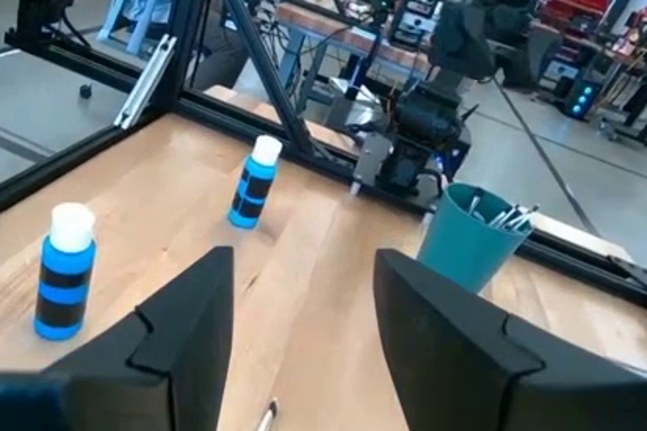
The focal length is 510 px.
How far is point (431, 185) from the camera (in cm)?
74.2
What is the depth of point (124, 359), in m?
0.06
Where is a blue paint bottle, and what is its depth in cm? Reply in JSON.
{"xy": [68, 246], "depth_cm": 32.5}
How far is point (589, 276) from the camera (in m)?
0.68
